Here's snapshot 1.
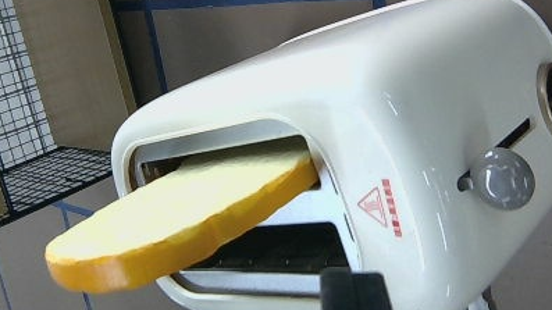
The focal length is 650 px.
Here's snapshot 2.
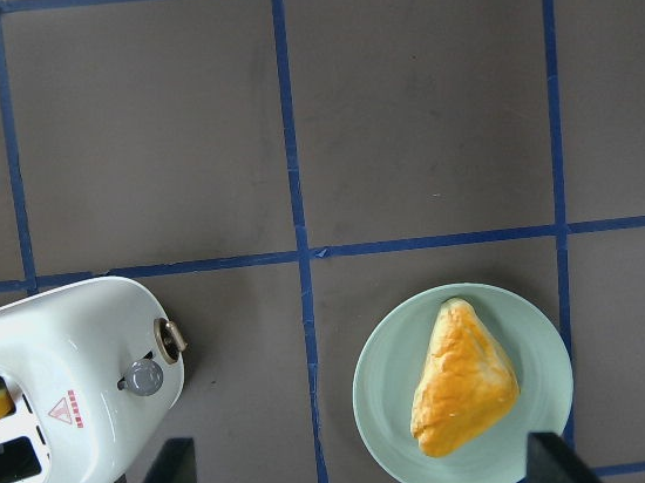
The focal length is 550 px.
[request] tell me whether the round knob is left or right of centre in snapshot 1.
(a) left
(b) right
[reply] b
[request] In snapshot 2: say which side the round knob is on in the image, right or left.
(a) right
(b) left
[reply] b
